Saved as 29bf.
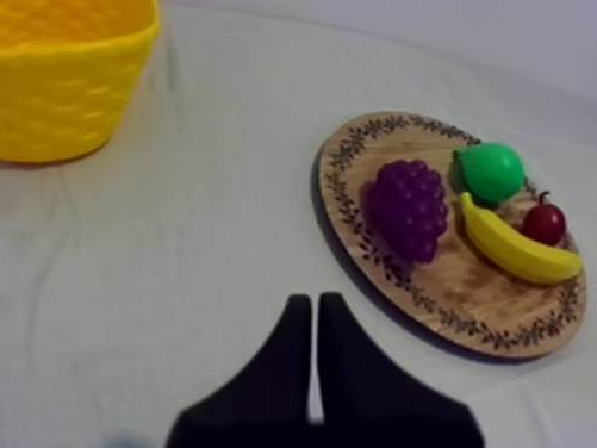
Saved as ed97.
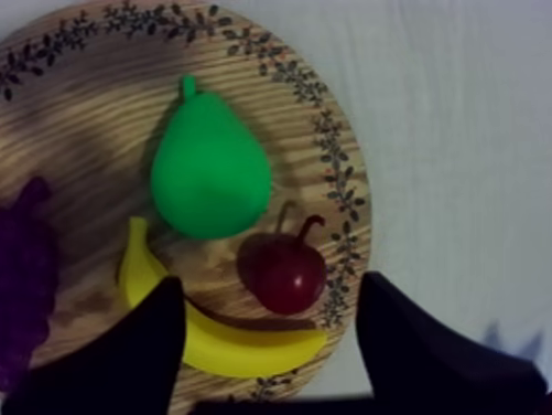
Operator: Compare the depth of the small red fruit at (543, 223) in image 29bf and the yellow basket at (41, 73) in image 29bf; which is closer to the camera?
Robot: yellow basket
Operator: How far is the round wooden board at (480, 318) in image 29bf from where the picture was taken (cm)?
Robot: 37.0
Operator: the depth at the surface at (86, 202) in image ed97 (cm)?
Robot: 26.2
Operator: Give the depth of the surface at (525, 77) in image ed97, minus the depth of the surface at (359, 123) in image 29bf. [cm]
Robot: -12.5
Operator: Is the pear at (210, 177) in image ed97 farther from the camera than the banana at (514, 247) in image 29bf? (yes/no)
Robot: no
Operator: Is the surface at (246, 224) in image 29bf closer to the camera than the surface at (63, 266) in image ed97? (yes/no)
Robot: no
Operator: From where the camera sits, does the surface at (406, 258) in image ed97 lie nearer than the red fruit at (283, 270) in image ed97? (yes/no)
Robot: no
